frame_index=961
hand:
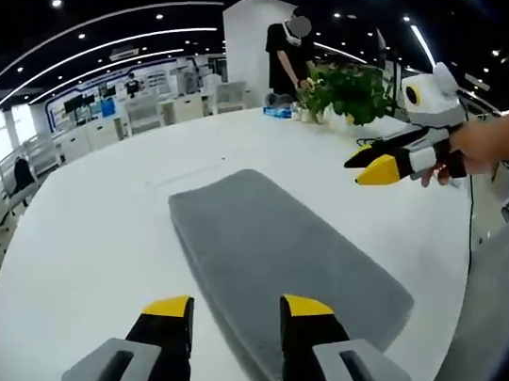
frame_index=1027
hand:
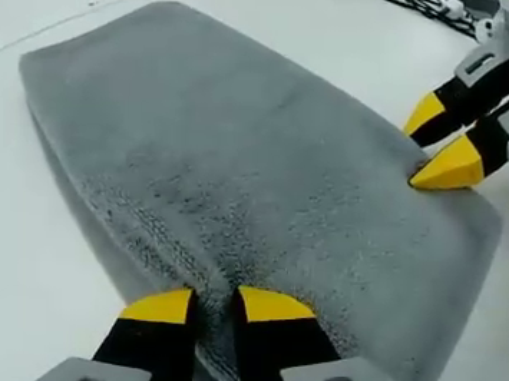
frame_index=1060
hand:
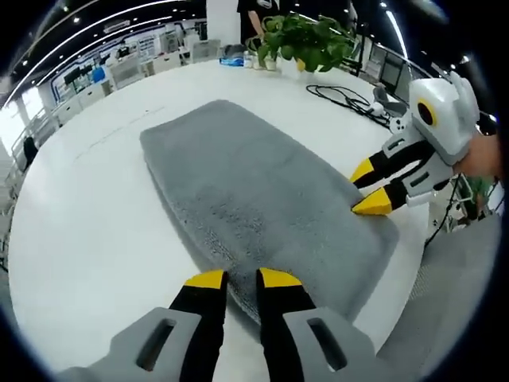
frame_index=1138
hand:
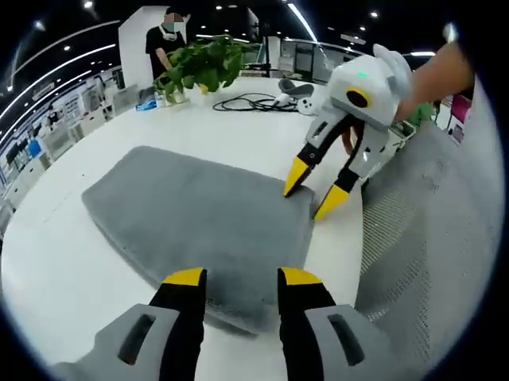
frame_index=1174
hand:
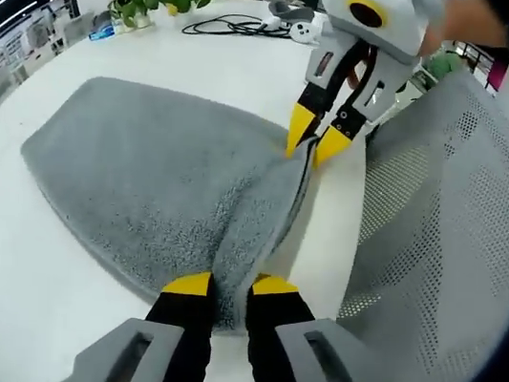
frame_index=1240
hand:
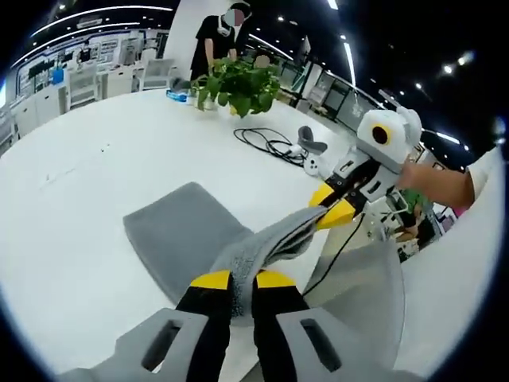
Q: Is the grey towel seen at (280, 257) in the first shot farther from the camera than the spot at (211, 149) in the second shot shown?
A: yes
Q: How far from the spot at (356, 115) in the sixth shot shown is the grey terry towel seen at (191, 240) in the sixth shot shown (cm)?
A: 685.2 cm
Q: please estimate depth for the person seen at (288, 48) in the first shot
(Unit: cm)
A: 138.6 cm
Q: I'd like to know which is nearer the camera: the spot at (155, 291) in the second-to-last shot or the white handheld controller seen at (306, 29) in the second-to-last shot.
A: the spot at (155, 291) in the second-to-last shot
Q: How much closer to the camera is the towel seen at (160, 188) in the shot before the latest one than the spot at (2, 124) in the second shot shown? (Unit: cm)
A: 3.0 cm
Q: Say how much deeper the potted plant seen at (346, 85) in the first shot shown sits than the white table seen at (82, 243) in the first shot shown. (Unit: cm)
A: 34.7 cm
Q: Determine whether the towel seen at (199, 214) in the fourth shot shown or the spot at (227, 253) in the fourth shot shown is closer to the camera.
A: the spot at (227, 253) in the fourth shot shown
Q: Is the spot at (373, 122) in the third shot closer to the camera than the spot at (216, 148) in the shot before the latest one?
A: no
